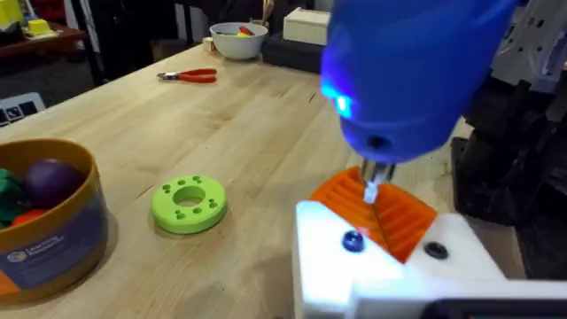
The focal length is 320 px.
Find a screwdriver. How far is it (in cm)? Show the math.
Position in the image: (407, 81)
Edge pixels: (320, 82), (481, 82)
Span in the image = 481 - 320 = 161 px
Real span ~ 4.0 cm
Distance from the camera = focal length * real span / span in the image = 320 * 4.0 / 161 = 8.0 cm
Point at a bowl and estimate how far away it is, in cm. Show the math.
Position in the image: (240, 40)
Edge pixels: (213, 41), (263, 41)
Span in the image = 263 - 213 = 50 px
Real span ~ 13.0 cm
Distance from the camera = focal length * real span / span in the image = 320 * 13.0 / 50 = 83.2 cm
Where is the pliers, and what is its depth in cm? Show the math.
Position in the image: (188, 76)
Edge pixels: (158, 75), (216, 75)
Span in the image = 216 - 158 = 58 px
Real span ~ 13.1 cm
Distance from the camera = focal length * real span / span in the image = 320 * 13.1 / 58 = 72.3 cm
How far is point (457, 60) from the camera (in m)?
0.072
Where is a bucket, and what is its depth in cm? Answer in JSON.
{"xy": [49, 231], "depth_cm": 25.6}
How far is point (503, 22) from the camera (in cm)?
7.1
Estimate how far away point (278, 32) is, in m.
0.937
